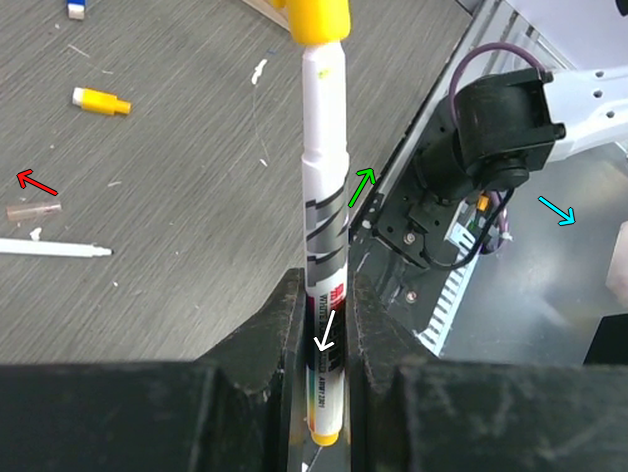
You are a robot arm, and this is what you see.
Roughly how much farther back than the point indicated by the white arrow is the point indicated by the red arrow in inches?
8.9 in
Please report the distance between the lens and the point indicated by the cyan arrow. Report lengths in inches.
22.8 in
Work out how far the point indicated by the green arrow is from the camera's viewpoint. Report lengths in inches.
18.9 in
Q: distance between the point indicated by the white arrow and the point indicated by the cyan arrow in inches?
21.7 in
